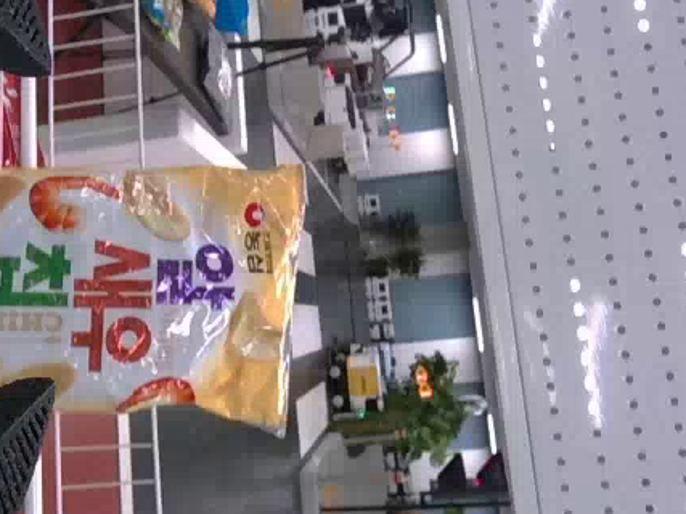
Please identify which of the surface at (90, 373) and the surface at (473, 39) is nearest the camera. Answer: The surface at (90, 373) is closer.
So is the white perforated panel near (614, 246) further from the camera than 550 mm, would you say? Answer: no
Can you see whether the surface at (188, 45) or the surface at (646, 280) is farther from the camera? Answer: The surface at (188, 45) lies farther out.
